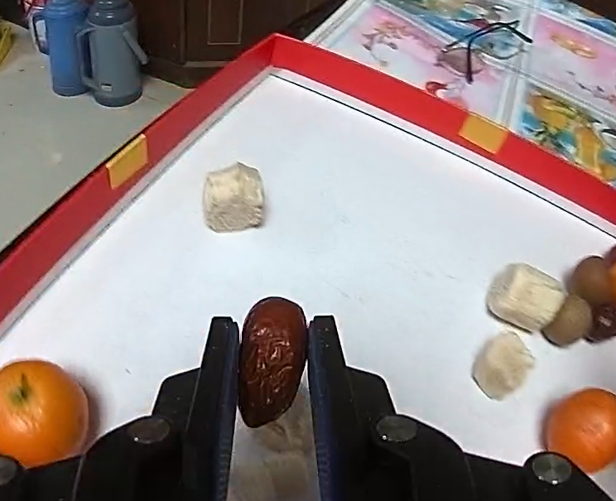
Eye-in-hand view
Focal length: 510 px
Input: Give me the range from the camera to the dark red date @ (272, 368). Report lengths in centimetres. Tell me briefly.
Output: Approximately 11.8 centimetres.
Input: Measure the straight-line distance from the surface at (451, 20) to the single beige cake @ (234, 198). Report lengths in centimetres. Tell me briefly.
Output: Close to 32.9 centimetres.
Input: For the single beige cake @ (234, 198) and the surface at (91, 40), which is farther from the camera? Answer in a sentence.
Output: That would be the surface at (91, 40).
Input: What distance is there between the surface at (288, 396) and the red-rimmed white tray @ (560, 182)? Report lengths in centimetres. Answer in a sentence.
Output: My estimate is 21.7 centimetres.
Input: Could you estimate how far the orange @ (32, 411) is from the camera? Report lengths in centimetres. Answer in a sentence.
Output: The camera is 12.4 centimetres from the orange @ (32, 411).
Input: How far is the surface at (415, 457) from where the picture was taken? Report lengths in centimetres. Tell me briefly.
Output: 7.6 centimetres, roughly.
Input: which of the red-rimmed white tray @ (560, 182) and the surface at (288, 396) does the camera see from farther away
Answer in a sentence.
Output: The red-rimmed white tray @ (560, 182) is the farther one.
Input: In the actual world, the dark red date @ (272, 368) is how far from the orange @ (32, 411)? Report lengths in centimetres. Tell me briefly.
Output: 7.1 centimetres
